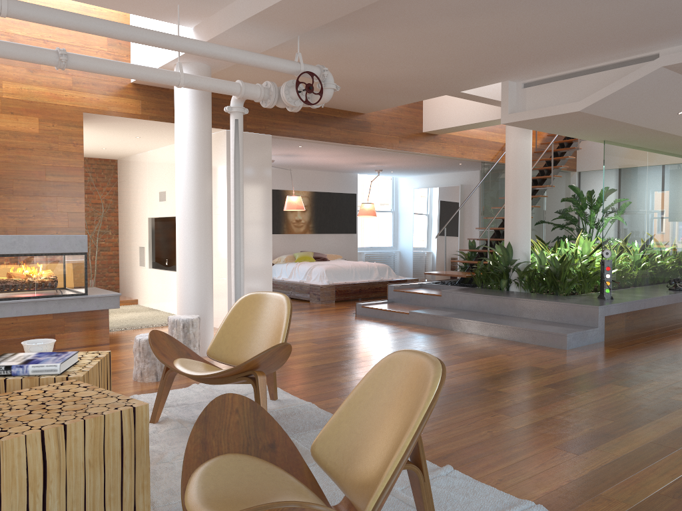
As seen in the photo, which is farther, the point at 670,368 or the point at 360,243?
the point at 360,243

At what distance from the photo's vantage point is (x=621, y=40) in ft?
16.0

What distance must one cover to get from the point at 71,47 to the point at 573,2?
4.41 m

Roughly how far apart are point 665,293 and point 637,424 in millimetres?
4356

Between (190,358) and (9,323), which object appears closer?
(190,358)

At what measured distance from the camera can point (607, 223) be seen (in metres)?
7.45

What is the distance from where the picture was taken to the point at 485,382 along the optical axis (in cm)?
443

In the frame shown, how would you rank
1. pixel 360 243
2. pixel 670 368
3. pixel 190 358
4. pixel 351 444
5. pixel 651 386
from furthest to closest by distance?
pixel 360 243 > pixel 670 368 > pixel 651 386 > pixel 190 358 > pixel 351 444

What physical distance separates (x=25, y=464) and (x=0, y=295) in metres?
4.06

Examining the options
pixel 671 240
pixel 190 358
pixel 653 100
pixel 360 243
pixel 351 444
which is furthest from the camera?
pixel 360 243

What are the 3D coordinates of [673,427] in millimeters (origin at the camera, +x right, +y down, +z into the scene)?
(1920, 996, 3416)

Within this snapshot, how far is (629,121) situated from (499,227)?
3054 mm

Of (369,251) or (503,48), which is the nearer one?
(503,48)

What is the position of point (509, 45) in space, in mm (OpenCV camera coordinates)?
(1429, -1779, 5000)

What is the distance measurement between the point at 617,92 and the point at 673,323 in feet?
11.1

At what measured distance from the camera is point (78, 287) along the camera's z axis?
568 cm

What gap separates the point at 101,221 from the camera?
8.85 m

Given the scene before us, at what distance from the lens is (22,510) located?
1.79 metres

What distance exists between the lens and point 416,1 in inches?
159

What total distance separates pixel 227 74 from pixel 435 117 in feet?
11.5

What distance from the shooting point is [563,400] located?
395 centimetres

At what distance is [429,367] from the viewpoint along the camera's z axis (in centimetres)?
182

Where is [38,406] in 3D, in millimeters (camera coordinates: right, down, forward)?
(-1066, 532, 2084)
